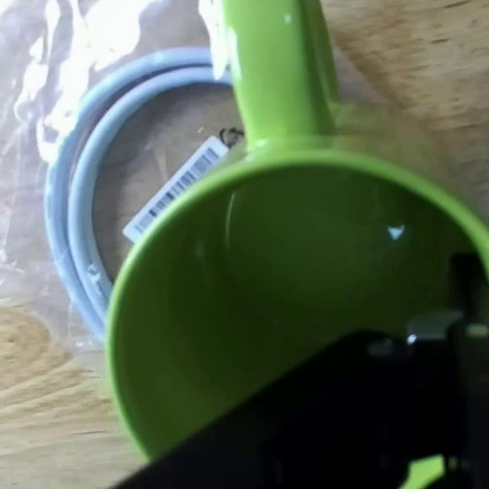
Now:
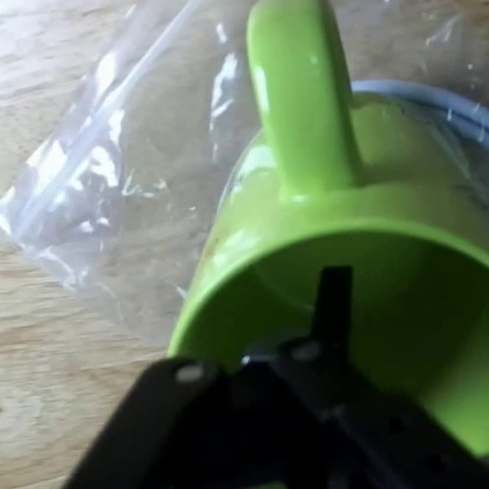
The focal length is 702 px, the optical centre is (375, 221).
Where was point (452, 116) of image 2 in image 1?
hidden
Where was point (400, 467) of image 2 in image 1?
on the gripper
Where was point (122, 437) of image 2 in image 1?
on the gripper
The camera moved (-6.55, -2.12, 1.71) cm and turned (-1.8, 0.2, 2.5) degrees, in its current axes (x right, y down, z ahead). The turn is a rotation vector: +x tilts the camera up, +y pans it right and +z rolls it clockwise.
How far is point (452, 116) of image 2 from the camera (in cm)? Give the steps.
Same point in image 1: hidden, so can't triangulate
Depth ≈ 22.0 cm
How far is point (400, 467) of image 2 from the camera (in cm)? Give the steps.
Same point in image 1: it moves with the camera, so can't triangulate
Depth ≈ 8.6 cm
